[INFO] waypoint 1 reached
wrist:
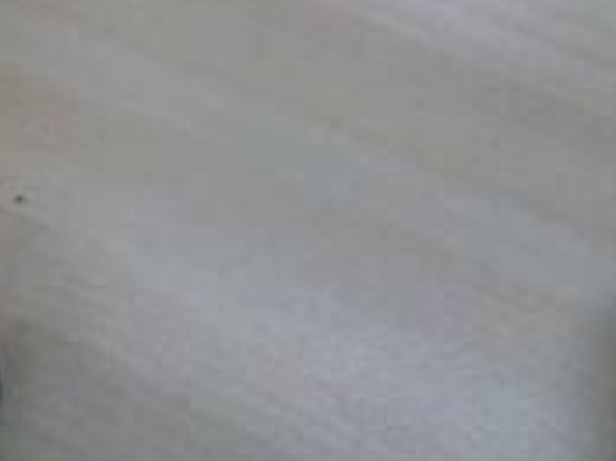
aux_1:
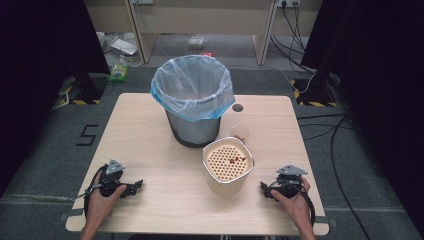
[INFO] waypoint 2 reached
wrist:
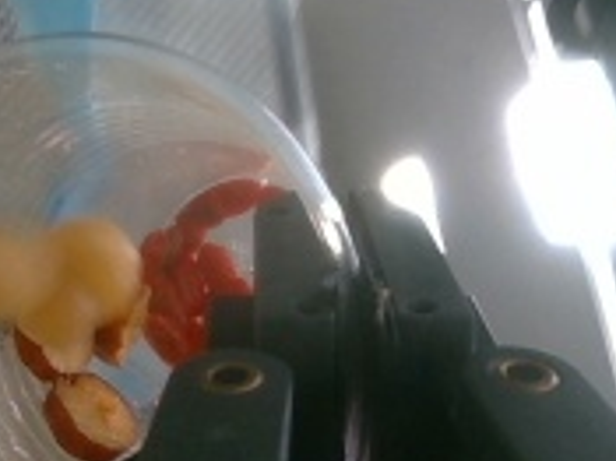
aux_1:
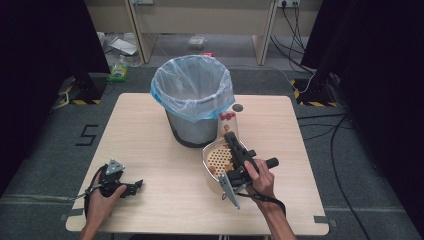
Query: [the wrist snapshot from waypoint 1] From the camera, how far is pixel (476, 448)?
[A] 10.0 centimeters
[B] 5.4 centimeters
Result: [A] 10.0 centimeters
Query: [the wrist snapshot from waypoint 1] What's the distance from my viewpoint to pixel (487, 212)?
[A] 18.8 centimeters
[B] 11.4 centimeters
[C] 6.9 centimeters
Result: [B] 11.4 centimeters
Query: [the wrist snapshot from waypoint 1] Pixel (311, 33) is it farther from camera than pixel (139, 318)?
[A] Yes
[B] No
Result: [A] Yes
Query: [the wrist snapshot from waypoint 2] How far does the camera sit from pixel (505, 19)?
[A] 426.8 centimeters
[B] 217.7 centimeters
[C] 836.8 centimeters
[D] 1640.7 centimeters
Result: [B] 217.7 centimeters
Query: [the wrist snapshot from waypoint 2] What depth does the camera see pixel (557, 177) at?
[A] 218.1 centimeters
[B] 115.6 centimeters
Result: [A] 218.1 centimeters
